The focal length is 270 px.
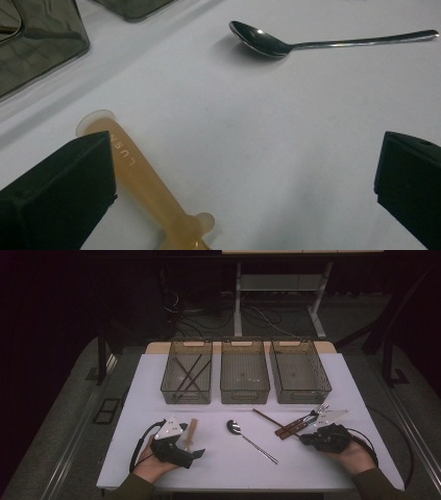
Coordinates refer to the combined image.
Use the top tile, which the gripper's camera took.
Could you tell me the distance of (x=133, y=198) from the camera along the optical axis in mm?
130

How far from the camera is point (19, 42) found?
148 mm

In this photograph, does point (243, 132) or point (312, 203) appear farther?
point (243, 132)

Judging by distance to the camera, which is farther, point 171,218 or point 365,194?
point 365,194

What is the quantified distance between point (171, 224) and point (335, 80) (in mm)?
148

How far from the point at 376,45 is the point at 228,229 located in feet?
0.637

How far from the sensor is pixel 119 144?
5.08 inches

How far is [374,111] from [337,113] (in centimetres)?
2.7

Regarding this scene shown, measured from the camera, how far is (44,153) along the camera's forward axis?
0.141 meters

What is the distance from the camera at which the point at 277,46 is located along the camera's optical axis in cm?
19.7

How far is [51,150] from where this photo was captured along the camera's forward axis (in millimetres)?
142

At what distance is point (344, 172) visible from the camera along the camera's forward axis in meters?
0.147

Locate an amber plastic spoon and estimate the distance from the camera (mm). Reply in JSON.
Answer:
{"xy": [154, 199], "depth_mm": 119}

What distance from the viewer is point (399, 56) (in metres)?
0.213

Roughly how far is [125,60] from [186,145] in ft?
0.272

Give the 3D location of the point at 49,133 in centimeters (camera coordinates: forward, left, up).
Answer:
(14.8, 9.5, -0.5)

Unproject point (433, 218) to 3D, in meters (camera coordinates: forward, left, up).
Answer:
(0.069, -0.055, -0.024)

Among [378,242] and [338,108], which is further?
[338,108]
